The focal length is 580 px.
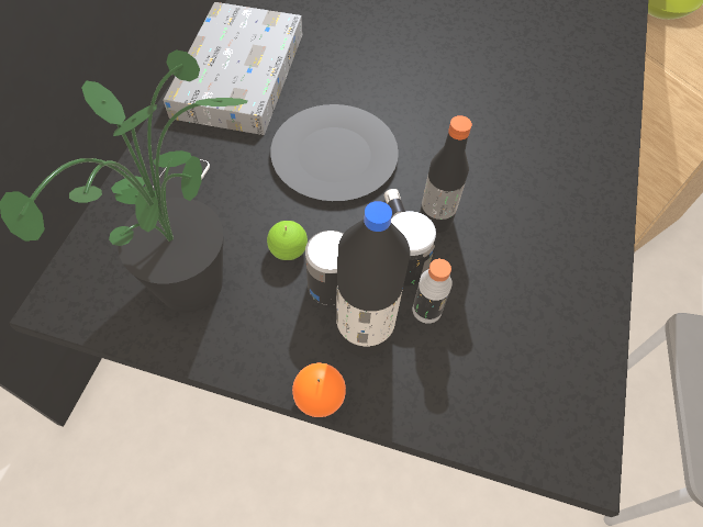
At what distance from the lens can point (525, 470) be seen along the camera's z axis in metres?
0.800

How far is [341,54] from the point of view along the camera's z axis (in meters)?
1.227

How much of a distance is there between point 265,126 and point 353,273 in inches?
20.59

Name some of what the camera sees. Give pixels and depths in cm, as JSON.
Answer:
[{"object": "box", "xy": [237, 67], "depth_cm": 112.5}, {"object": "can", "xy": [323, 266], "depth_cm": 83.0}, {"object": "bottle", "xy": [370, 281], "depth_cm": 67.9}]

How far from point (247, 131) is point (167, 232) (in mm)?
371

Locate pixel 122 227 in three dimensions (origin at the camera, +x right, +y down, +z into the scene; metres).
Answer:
(-0.292, -0.046, 0.739)

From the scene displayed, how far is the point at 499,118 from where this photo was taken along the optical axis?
1.144m

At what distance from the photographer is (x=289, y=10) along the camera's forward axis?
1297mm

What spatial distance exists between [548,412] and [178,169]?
0.740 meters

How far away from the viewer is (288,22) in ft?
3.933

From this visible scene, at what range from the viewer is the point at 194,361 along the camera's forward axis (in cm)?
86.7

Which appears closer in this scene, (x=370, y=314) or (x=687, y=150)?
(x=370, y=314)

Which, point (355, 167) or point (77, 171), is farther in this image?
point (77, 171)

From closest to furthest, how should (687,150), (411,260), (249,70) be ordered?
1. (411,260)
2. (249,70)
3. (687,150)

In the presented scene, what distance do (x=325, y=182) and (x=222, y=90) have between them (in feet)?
0.891

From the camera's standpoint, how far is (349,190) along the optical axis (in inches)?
40.40

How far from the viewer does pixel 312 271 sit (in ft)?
2.778

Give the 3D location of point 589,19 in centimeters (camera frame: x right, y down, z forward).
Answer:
(53.8, -55.3, 131.2)
